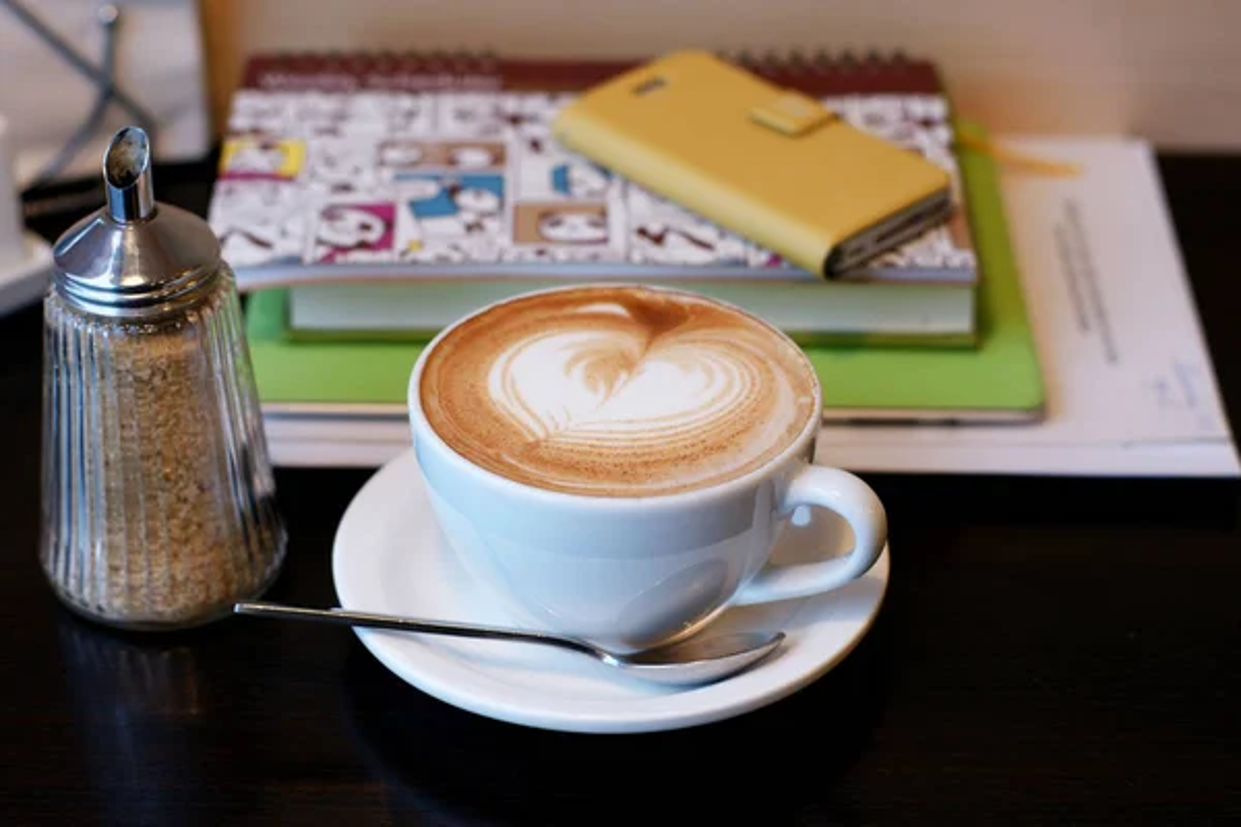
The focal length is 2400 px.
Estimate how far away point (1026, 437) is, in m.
0.735
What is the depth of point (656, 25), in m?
0.905
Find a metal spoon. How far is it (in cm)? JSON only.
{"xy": [631, 662], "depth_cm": 62.5}
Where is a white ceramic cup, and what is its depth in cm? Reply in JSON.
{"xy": [642, 538], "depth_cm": 59.6}
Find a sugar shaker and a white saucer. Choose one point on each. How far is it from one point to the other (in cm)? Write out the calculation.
Sugar shaker: pixel (152, 418), depth ≈ 63.6 cm
White saucer: pixel (553, 677), depth ≈ 63.1 cm
Difference in the image plane ≈ 12.6 cm
Depth difference = 63.6 - 63.1 = 0.5 cm
Distance = √(difference in the image plane² + depth difference²) = √(12.6² + 0.5²) = 12.6 cm
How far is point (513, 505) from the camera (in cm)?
59.8
